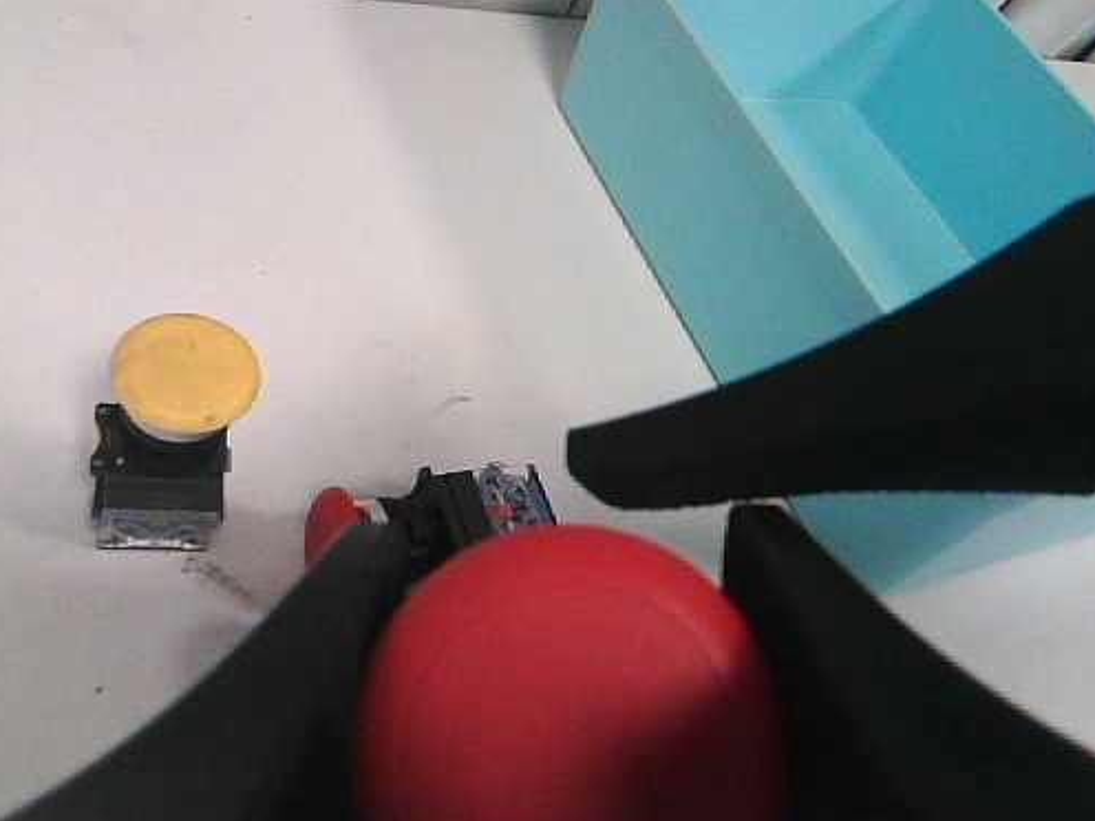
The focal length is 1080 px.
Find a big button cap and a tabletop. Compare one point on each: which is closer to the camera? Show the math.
Big button cap: at (568, 729), depth ~ 9.2 cm
Tabletop: at (146, 142), depth ~ 41.9 cm
Depths: 9.2 < 41.9
Closer: big button cap
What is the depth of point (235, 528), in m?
0.337
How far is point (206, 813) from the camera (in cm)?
7.0
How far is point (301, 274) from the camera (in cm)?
41.1
